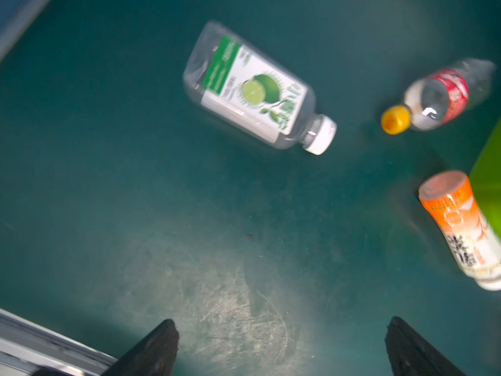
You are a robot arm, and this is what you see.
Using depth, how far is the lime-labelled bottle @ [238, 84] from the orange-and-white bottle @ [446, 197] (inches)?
10.8 inches

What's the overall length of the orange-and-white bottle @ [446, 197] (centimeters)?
18.5 centimeters

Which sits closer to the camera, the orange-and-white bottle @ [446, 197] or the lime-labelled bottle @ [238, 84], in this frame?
The lime-labelled bottle

